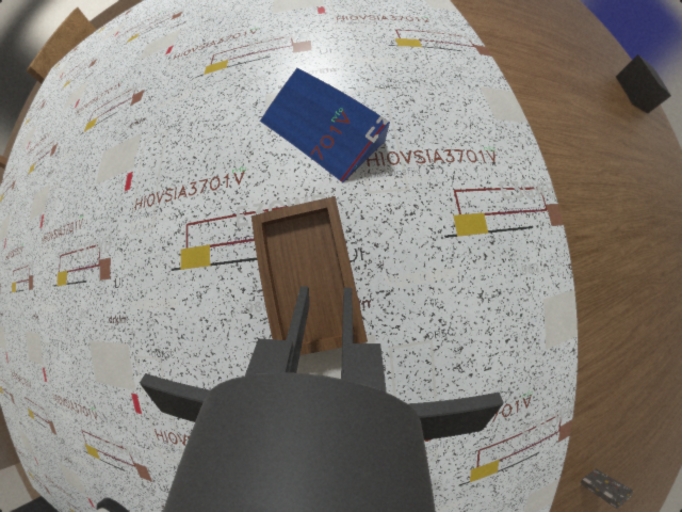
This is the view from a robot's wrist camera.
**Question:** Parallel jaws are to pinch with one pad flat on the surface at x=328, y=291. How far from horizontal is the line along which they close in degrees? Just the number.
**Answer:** 90

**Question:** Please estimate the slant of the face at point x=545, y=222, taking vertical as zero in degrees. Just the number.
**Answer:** 90

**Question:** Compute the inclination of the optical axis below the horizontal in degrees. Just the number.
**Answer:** 81

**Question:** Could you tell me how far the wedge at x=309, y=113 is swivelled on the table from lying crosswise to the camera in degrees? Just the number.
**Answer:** 42

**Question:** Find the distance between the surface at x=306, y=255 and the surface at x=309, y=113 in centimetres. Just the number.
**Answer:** 11.4

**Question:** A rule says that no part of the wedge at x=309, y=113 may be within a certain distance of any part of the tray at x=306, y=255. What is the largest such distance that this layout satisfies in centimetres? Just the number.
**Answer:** 1.7

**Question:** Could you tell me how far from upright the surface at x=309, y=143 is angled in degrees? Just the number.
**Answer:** 63

